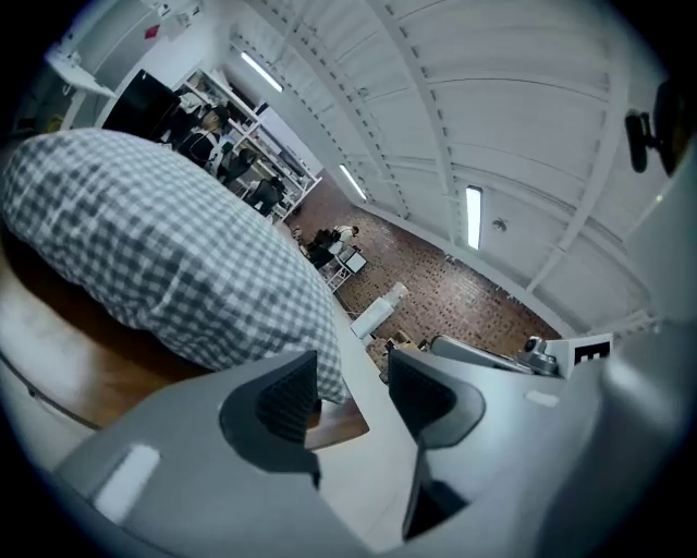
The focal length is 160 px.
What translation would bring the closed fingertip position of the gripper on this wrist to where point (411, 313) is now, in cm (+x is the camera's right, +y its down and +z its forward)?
(117.3, 73.0, 289.4)

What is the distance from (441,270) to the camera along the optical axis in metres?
3.116

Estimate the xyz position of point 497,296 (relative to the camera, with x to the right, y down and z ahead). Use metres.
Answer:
(2.752, 0.457, 2.448)

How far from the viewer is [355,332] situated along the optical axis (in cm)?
293.6

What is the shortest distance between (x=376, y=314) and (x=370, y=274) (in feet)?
3.447

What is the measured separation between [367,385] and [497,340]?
235.0cm

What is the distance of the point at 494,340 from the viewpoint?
2.176 meters

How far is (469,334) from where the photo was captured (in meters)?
2.420

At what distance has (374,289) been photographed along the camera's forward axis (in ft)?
11.495

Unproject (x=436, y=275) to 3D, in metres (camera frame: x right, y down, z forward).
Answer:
(1.761, 0.053, 3.126)

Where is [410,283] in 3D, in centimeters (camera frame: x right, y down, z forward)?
(124.0, 23.2, 326.2)

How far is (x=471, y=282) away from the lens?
2777 millimetres

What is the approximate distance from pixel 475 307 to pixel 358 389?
97.34 inches

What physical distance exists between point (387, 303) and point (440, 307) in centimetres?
103.0

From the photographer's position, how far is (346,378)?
1.755 metres

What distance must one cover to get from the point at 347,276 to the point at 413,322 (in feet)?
5.731

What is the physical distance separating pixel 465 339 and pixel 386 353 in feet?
4.703

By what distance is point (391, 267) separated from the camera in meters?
3.578

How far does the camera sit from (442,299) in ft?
9.460
